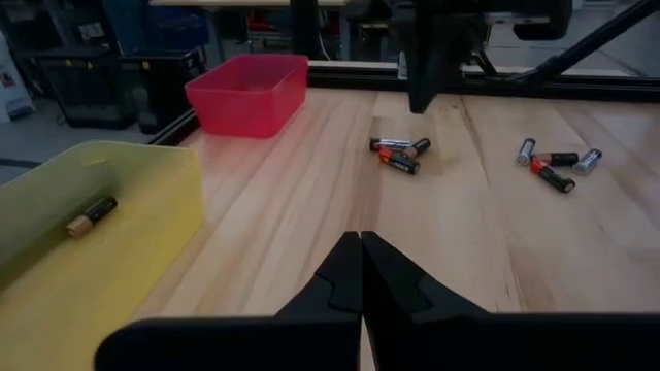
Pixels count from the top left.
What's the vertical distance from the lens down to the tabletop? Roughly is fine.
0.21 m

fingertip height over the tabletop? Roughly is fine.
0.13 m

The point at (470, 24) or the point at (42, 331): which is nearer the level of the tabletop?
the point at (42, 331)

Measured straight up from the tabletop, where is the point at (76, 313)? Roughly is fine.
0.05 m

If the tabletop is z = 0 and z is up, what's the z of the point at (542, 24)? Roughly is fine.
0.16 m

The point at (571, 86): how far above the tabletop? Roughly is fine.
0.02 m

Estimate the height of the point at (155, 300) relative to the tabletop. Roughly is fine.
0.00 m

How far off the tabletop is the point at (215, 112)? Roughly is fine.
0.03 m

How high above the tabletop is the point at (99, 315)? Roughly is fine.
0.03 m

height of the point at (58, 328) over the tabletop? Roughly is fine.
0.05 m

